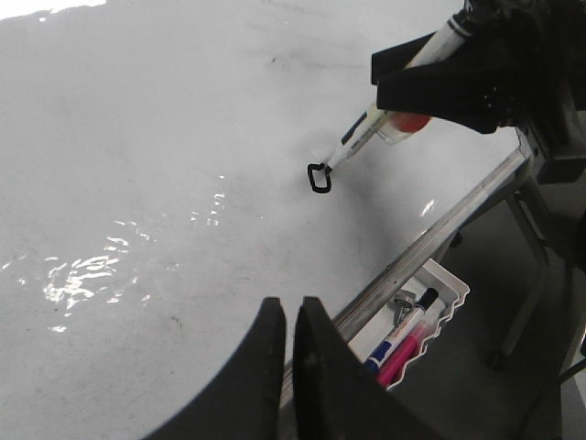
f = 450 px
How far from the camera would you say the surface at 180,262 is? No need to be exact.
=> ~24 centimetres
Length of the straight line joining the surface at 82,225 and the white ridged tray at 424,316? No need to be exact.
=> ~44 centimetres
How far back from the lens is the surface at 82,225? No need to be exact.
=> ~21 centimetres
The surface at 180,262 to the surface at 70,101, how far? No need to be exact.
=> ~9 centimetres
For this image, is the white ridged tray at 424,316 less than 40 centimetres away from the camera? (Y/N)
=> N
How far back is the surface at 465,322 relative to the surface at 155,151, as seen by the camera? No need to be exact.
=> ~120 centimetres
